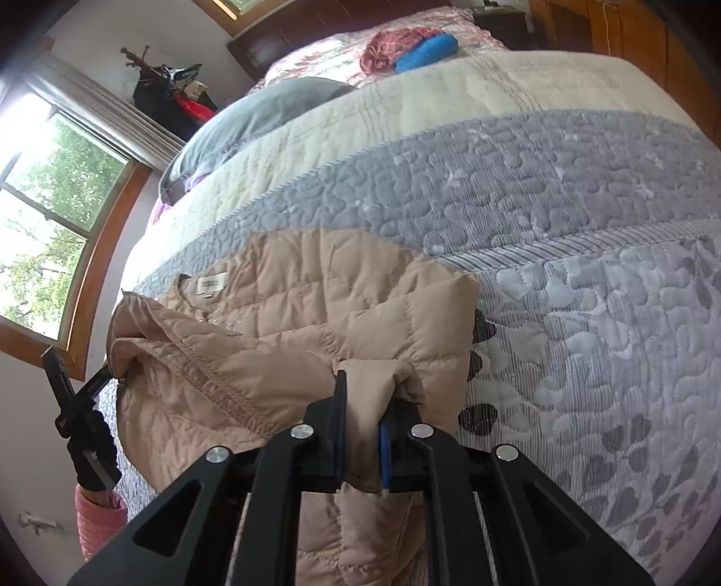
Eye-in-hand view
### hey which is further back, the spot at pixel (x=132, y=259) or the spot at pixel (x=344, y=141)
Looks like the spot at pixel (x=132, y=259).

### Could you figure out which of the spot at pixel (x=525, y=445) and the spot at pixel (x=181, y=298) is farther away?
Probably the spot at pixel (x=181, y=298).

### Distance, the spot at pixel (x=181, y=298) to the spot at pixel (x=347, y=214), in inches?
Straight line: 9.5 inches.

### ok so the spot at pixel (x=347, y=214) and the spot at pixel (x=162, y=240), which one is further away from the camera in this shot
My answer is the spot at pixel (x=162, y=240).

